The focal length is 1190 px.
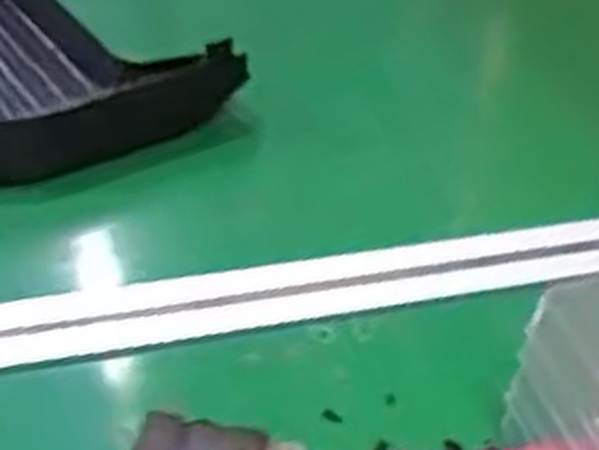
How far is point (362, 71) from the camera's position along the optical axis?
4.557ft

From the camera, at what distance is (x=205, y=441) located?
477mm

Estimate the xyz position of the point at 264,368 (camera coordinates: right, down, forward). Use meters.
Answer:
(-0.016, 0.063, 0.532)

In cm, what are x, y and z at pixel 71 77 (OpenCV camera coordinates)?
(-14.2, -9.2, 73.7)

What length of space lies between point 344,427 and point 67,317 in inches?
5.56

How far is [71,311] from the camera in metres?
0.557

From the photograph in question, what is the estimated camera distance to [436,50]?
54.09 inches

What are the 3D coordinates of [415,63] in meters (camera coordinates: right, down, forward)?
(0.135, -0.188, 1.383)

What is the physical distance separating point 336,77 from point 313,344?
2.891 feet

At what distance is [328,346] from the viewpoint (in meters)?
0.536

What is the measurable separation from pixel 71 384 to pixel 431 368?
6.15 inches

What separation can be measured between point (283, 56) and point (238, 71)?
0.663 meters

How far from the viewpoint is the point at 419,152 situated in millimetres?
1466

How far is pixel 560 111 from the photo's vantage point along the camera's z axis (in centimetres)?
143.5

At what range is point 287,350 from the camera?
54.2cm

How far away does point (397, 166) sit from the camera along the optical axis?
4.847ft
